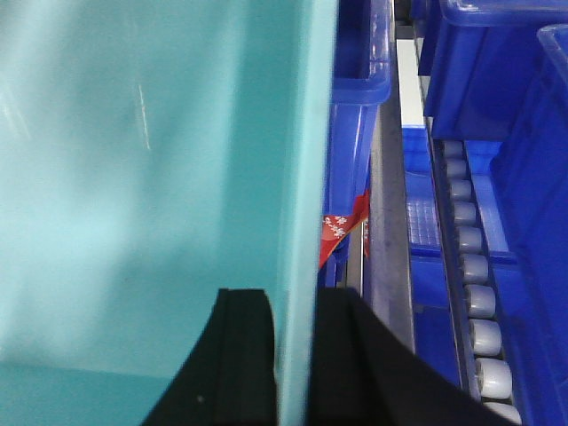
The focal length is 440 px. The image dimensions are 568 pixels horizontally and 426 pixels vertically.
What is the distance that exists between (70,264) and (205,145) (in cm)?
8.9

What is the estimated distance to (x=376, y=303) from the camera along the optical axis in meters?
0.41

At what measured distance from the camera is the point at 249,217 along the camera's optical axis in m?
0.22

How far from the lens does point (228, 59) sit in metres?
0.22

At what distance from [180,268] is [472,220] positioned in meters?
0.36

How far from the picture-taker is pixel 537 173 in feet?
1.42

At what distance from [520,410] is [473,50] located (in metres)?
0.34

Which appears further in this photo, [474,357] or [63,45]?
[474,357]

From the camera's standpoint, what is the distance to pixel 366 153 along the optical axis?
37.7cm

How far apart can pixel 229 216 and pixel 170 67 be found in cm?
8.1

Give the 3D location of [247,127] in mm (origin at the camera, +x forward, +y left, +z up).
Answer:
(224, 19, 37)

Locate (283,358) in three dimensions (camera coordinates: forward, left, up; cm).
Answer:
(8.6, 0.0, -3.2)

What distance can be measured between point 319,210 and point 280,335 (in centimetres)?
3.2

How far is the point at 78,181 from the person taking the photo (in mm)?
224

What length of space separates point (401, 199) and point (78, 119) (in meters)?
0.34

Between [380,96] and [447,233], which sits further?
[447,233]

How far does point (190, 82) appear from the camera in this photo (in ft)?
0.73

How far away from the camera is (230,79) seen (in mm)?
221

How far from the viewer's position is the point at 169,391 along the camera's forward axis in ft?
0.25

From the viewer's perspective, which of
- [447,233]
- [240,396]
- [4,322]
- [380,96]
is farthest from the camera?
[447,233]

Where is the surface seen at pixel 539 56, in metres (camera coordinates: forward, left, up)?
(0.438, -0.253, 0.142)

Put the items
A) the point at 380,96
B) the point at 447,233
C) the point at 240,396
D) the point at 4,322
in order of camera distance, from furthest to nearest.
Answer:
the point at 447,233 > the point at 380,96 > the point at 4,322 > the point at 240,396

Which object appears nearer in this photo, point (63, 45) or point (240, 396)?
point (240, 396)
